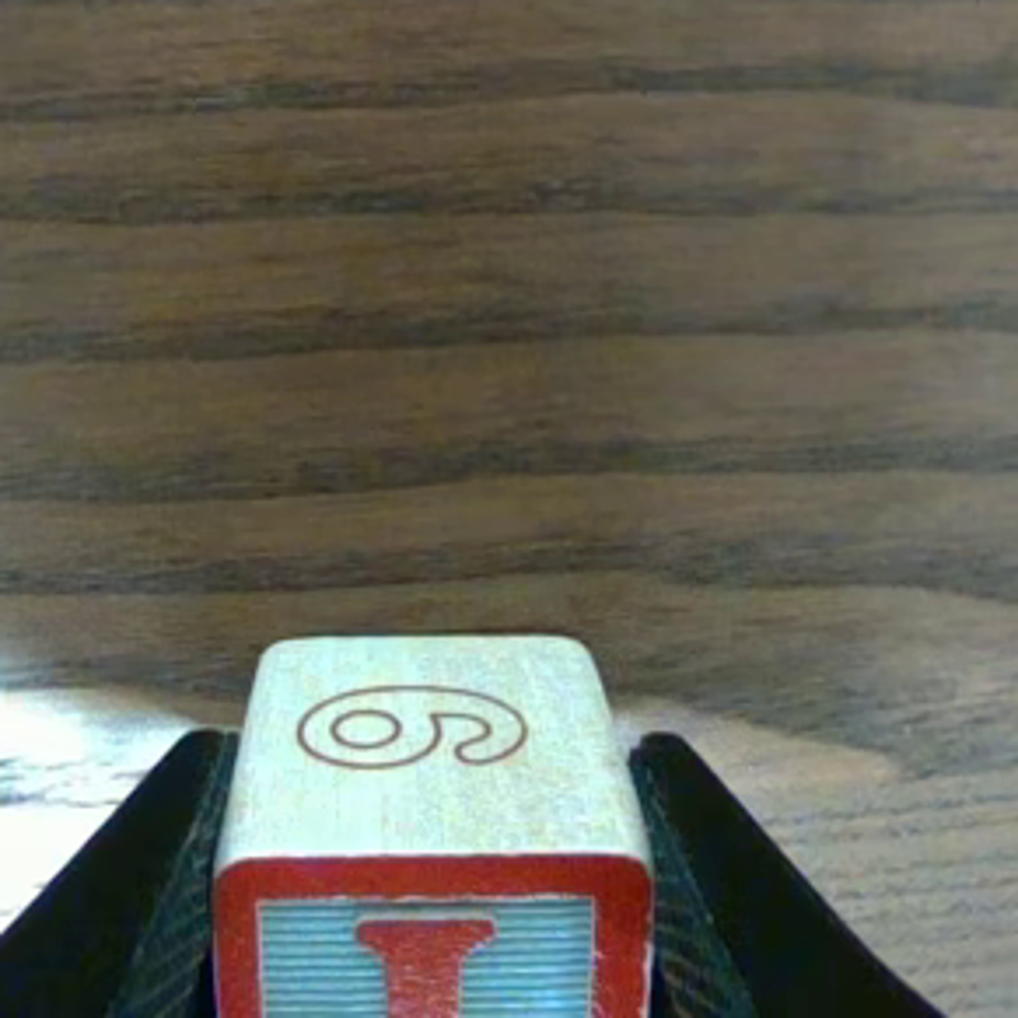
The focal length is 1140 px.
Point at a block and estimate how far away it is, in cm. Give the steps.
Location: (435, 841)
Opposite edges: (225, 827), (641, 827)
Size in pixels = 641 − 225 = 416 px
Real size ≈ 2.9 cm
Depth = focal length × real size ÷ size in pixels = 1140 × 2.9 ÷ 416 = 7.9 cm
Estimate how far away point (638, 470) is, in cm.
10.1
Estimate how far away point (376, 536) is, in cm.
10.2
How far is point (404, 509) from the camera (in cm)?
10.1
